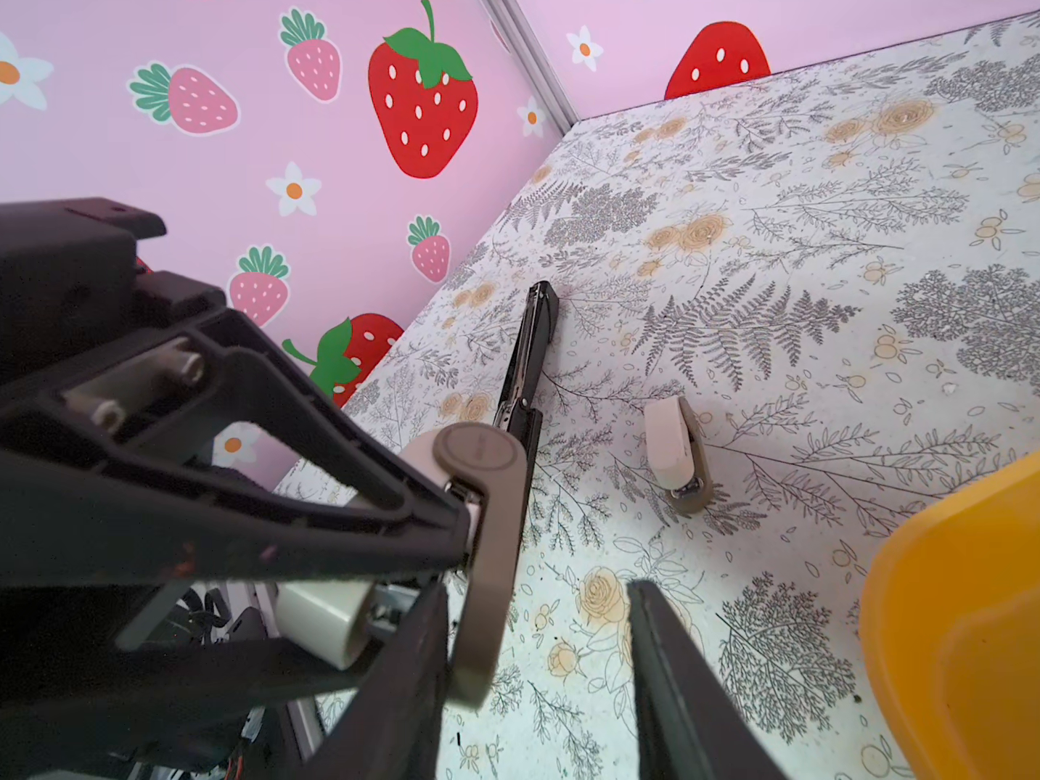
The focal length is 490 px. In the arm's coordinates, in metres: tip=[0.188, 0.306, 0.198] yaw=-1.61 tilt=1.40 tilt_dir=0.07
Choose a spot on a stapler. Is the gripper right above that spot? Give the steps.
Stapler: at (676, 461)
Going straight down, the gripper lands at: (535, 610)
Error right in the image ≈ 0.002 m
Error up in the image ≈ 0.128 m
Image right, in the arm's axes = (cos(yaw), sin(yaw)) = (cos(-1.61), sin(-1.61)) = (-0.039, -0.999)
Image up, in the arm's axes = (-sin(yaw), cos(yaw)) = (0.999, -0.039)
Move = error right · image right + error up · image up = 0.002 · (-0.039, -0.999) + 0.128 · (0.999, -0.039) = (0.128, -0.007) m
New position = tip + move = (0.188, 0.306) + (0.128, -0.007) = (0.316, 0.299) m
Length of the move = √(0.128² + (-0.007)²) = 0.128 m
Lined up (within 0.02 m)? 0.128 ≥ 0.02, so no
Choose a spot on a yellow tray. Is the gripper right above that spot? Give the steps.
Yellow tray: at (991, 624)
Going straight down, the gripper lands at: (535, 610)
Error right in the image ≈ 0.097 m
Error up in the image ≈ 0.040 m (as if seen from straight overhead; perspective puts the point's pixel below the landing spot)
Image right, in the arm's axes = (cos(yaw), sin(yaw)) = (cos(-1.61), sin(-1.61)) = (-0.039, -0.999)
Image up, in the arm's axes = (-sin(yaw), cos(yaw)) = (0.999, -0.039)
Move = error right · image right + error up · image up = 0.097 · (-0.039, -0.999) + 0.040 · (0.999, -0.039) = (0.036, -0.098) m
New position = tip + move = (0.188, 0.306) + (0.036, -0.098) = (0.224, 0.208) m
Length of the move = √(0.036² + (-0.098)²) = 0.104 m
Lined up (within 0.02 m)? 0.104 ≥ 0.02, so no
